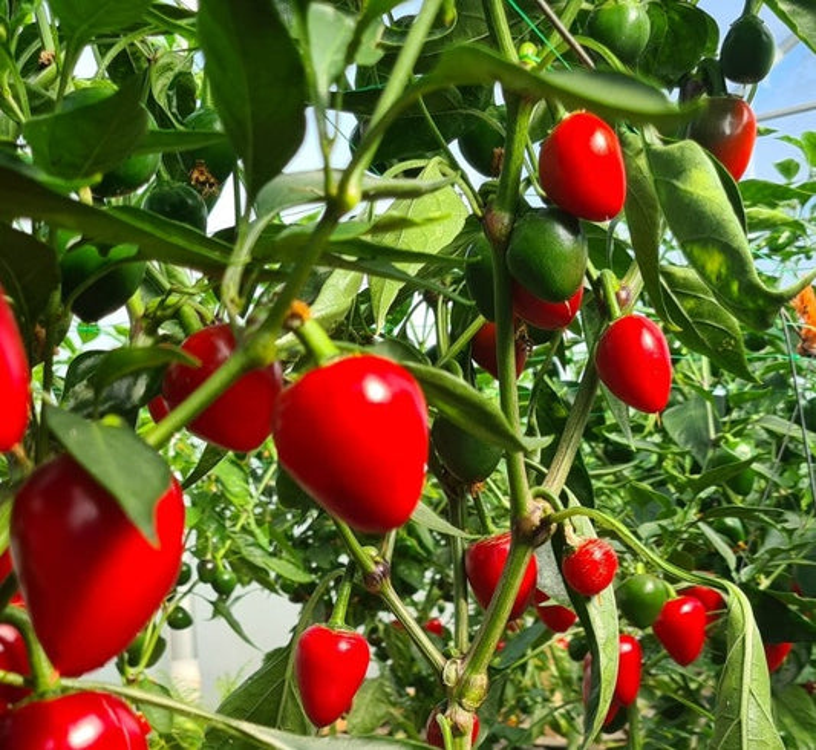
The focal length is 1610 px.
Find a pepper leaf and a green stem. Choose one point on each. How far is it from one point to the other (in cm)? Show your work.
Pepper leaf: pixel (714, 233), depth: about 41.6 cm
Green stem: pixel (458, 571), depth: about 56.7 cm
Gap in the image plane: about 12.3 cm
Depth gap = 56.7 - 41.6 = 15.1 cm
Total distance = sqrt(gap in the image plane^2 + depth gap^2) = sqrt(12.3^2 + 15.1^2) = 19.5 cm
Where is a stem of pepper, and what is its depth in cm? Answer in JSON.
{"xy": [389, 594], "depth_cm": 51.9}
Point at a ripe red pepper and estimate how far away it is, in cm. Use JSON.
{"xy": [89, 564], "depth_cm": 30.0}
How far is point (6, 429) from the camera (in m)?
0.294
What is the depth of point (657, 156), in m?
0.434
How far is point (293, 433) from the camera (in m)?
0.317
